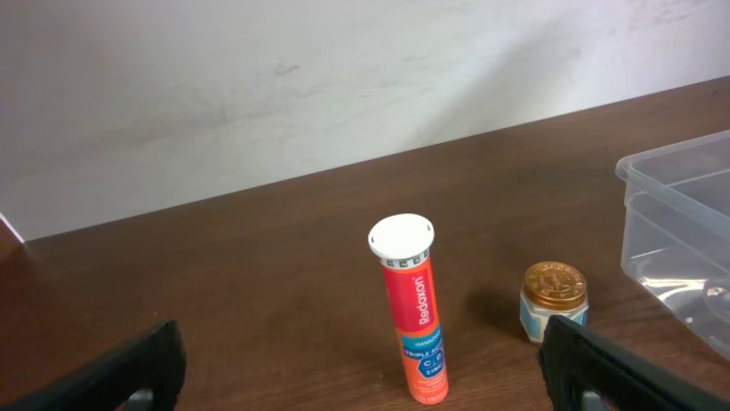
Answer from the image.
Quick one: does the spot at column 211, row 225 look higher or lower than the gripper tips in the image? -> higher
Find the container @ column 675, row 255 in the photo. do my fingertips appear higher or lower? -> lower
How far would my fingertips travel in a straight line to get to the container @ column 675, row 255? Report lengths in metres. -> 0.267 m
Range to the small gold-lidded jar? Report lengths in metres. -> 0.240 m
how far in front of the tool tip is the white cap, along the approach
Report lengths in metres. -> 0.087 m
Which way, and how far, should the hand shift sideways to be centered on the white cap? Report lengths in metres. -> right: 0.018 m
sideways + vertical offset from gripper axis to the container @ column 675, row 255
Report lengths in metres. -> right: 0.214 m and down: 0.070 m
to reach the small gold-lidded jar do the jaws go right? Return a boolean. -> true
